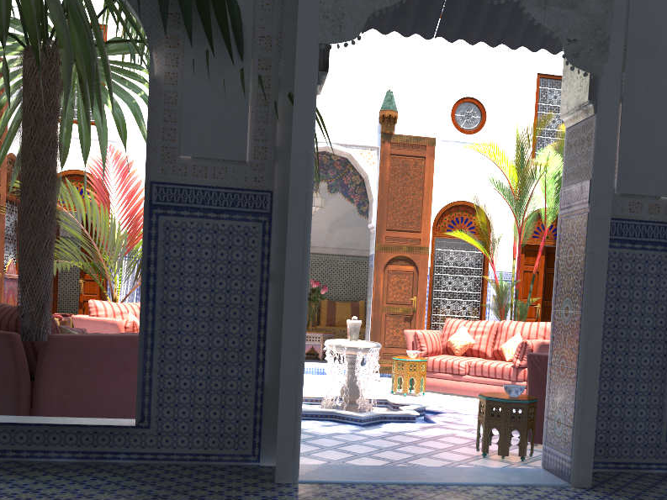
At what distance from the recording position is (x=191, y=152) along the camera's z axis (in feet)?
9.73

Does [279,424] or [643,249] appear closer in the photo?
[279,424]

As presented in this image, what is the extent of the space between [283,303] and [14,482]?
111 centimetres

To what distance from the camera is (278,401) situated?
117 inches

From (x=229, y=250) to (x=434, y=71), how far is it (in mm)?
5502

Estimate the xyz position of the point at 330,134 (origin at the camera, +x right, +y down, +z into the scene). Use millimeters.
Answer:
(-20, -1169, 7736)

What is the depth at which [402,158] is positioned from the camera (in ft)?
25.5

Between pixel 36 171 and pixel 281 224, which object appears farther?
pixel 36 171

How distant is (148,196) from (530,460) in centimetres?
228

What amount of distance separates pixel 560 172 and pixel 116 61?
14.4 feet

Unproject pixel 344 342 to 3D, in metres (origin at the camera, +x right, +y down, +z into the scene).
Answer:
(0.08, 0.64, 5.05)

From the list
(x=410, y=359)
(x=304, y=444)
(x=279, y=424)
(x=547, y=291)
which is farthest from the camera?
(x=547, y=291)

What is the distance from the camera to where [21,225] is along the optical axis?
3247mm

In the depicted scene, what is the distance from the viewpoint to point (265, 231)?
2985 millimetres

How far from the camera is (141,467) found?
2.79m

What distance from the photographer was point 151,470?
276 cm

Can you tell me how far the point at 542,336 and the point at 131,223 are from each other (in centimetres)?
373

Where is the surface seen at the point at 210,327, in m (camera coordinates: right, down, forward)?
(-0.49, 0.31, 2.94)

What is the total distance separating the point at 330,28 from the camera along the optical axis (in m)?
2.78

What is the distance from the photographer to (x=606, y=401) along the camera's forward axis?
311 cm

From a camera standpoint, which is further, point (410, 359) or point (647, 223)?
point (410, 359)

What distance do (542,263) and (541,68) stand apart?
207cm

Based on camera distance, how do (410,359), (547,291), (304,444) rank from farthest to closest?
(547,291) → (410,359) → (304,444)
